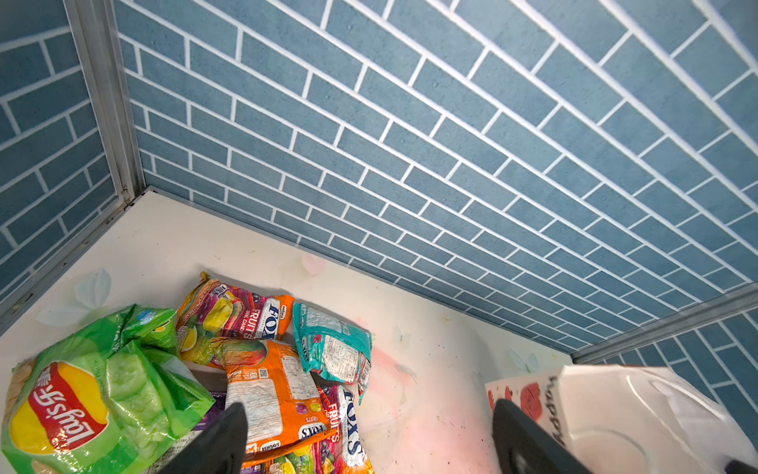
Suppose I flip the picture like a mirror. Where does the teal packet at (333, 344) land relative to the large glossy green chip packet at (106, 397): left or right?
Left.
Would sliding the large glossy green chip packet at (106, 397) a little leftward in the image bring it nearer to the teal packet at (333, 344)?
No.
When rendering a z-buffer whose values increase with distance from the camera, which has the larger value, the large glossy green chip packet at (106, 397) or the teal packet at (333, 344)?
The teal packet.
